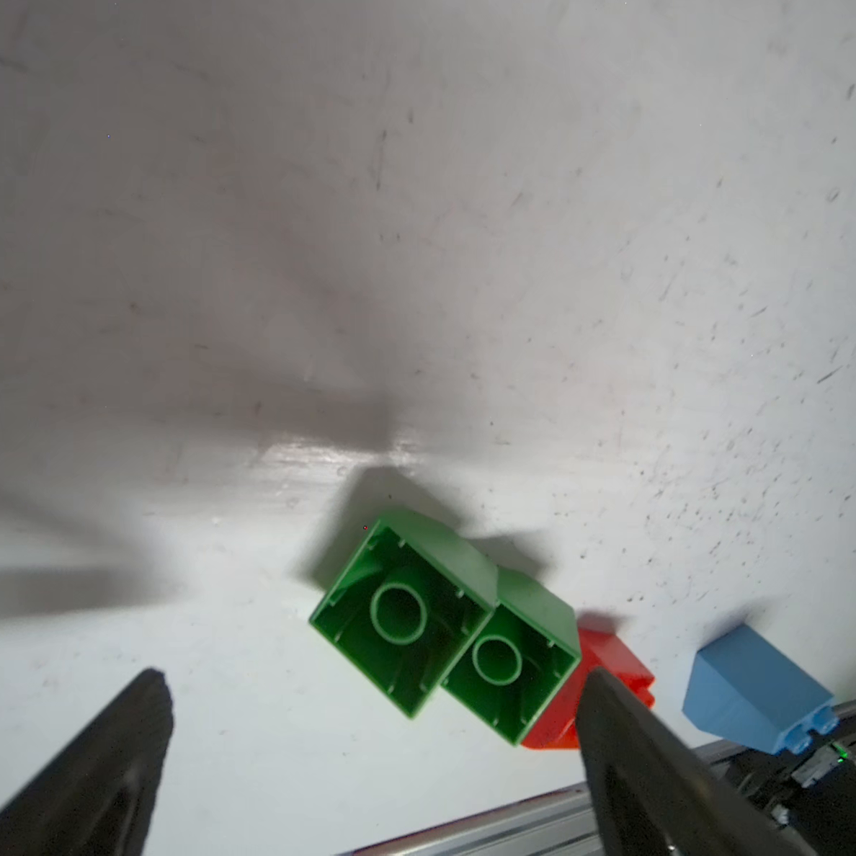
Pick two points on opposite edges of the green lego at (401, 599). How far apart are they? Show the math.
True size ≈ 3.2 cm
Edges: (351, 558), (465, 652)
Apparent size = √((465 − 351)² + (652 − 558)²) = 148 px
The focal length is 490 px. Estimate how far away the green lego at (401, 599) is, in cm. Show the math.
Depth = focal length × true size ÷ apparent size = 490 × 3.2 ÷ 148 = 10.6 cm
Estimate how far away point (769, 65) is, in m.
0.11
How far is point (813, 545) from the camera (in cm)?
22.8
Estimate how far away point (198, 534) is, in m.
0.11
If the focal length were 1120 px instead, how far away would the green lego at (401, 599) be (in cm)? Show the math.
Depth = focal length × true size ÷ apparent size = 1120 × 3.2 ÷ 148 = 24.2 cm
